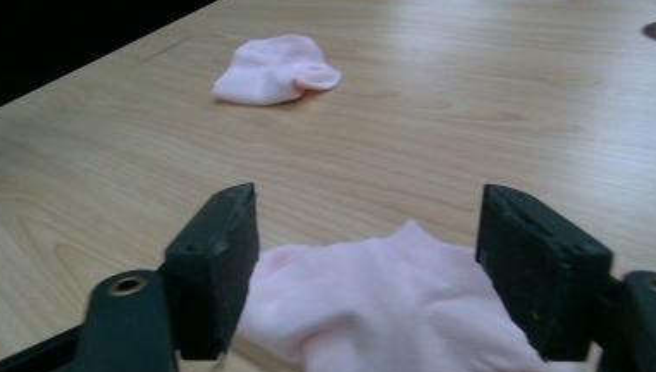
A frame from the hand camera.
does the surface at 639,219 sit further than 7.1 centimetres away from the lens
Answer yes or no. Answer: yes
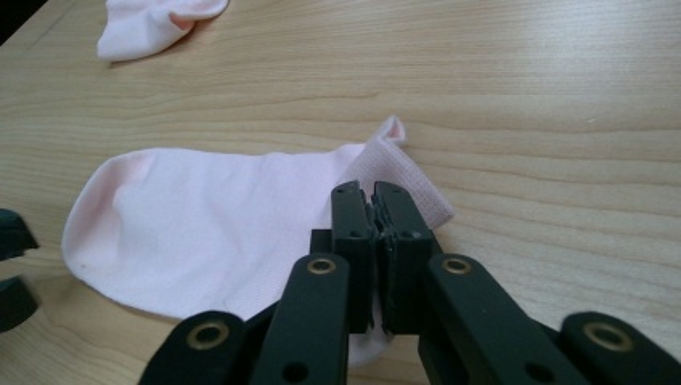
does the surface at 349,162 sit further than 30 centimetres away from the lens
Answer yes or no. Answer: no
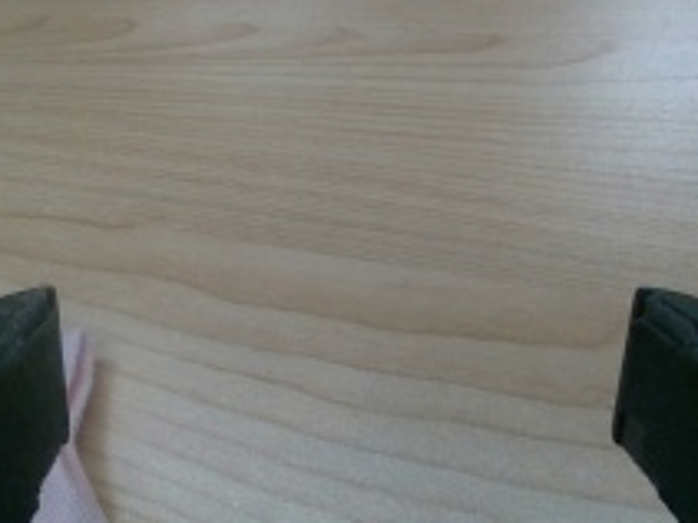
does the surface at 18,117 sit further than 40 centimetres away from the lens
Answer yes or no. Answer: no
